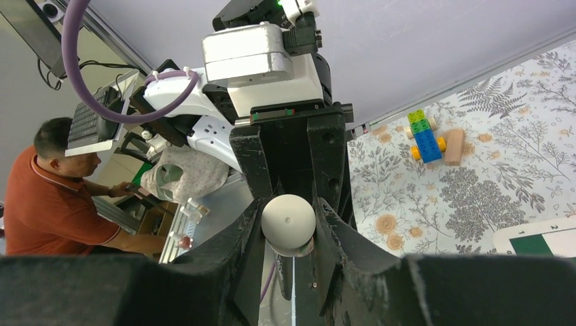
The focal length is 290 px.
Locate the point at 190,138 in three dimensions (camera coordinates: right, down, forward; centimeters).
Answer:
(-17.5, -4.9, 51.3)

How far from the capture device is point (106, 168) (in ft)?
8.578

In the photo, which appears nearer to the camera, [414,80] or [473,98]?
[473,98]

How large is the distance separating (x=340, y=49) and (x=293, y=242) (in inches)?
24.97

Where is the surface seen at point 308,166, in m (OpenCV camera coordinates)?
(0.013, 0.000, 0.218)

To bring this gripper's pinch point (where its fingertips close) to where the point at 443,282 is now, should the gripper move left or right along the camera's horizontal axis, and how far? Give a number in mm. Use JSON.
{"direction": "right", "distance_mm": 17}

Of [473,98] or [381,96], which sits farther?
[381,96]

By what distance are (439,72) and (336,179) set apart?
0.651 m

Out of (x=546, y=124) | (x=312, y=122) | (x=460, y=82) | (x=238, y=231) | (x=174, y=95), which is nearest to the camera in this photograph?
(x=238, y=231)

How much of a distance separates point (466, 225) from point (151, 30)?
71.6 cm

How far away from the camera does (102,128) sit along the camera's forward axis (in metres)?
0.653

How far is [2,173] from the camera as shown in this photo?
1.646 m

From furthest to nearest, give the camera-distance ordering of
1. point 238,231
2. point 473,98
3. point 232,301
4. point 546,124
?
point 473,98
point 546,124
point 238,231
point 232,301

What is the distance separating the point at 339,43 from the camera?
65.9 centimetres

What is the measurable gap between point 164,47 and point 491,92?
703mm

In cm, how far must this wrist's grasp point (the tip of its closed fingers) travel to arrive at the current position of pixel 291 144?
6.2

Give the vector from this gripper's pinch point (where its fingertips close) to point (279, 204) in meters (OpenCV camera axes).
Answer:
(-0.004, -0.002, -0.025)

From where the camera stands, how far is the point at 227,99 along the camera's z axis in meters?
0.305

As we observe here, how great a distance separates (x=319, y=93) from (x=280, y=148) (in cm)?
4.6

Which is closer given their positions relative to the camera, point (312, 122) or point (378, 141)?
point (312, 122)

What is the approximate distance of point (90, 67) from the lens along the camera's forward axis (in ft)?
2.437

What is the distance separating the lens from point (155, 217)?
7.577ft

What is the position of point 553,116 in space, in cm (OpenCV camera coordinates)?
(44.1, -8.4, 48.8)

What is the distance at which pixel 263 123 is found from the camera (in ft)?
0.622

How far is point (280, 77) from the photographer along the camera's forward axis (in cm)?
16.4

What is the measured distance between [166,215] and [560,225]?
2.262 metres

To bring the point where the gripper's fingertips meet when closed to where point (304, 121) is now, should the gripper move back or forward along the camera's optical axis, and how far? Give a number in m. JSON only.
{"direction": "forward", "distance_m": 0.037}
